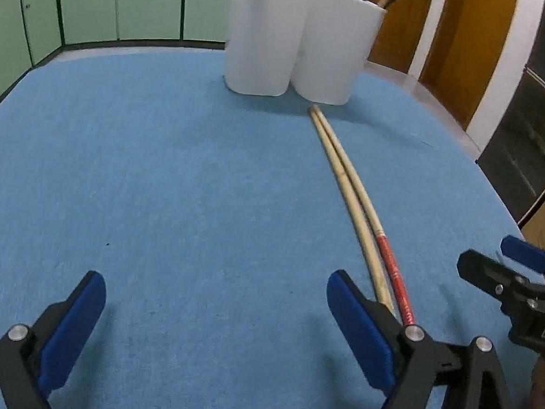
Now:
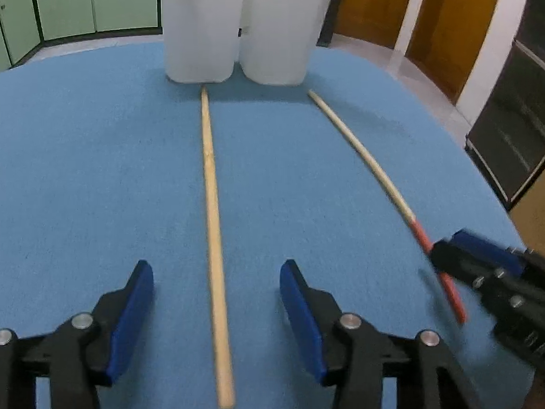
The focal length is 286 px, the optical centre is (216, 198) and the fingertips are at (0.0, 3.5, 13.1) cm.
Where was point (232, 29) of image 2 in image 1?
[292, 49]
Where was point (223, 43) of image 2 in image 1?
[283, 61]
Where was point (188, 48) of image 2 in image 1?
[251, 63]
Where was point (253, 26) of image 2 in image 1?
[308, 48]
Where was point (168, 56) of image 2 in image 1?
[231, 69]
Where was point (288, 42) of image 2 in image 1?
[337, 65]
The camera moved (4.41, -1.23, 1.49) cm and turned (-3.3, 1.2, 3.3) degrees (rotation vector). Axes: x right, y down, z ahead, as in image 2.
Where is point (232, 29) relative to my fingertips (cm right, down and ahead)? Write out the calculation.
In image 1: (292, 49)
Lens distortion: too large to triangulate
Estimated depth ≈ 21.7 cm
Right of the camera ≈ 1.4 cm
Down from the camera ≈ -14.7 cm
From the fingertips = (right, down, depth) − fingertips = (1.4, -14.7, 21.7) − (0.0, 3.5, 13.1) = (1.4, -18.2, 8.6) cm
Between the fingers? no
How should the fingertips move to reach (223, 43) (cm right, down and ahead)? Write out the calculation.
In image 1: (283, 61)
Lens distortion: too large to triangulate
Estimated depth ≈ 22.7 cm
Right of the camera ≈ 0.6 cm
Down from the camera ≈ -13.7 cm
From the fingertips = (right, down, depth) − fingertips = (0.6, -13.7, 22.7) − (0.0, 3.5, 13.1) = (0.6, -17.2, 9.6) cm
Between the fingers? no
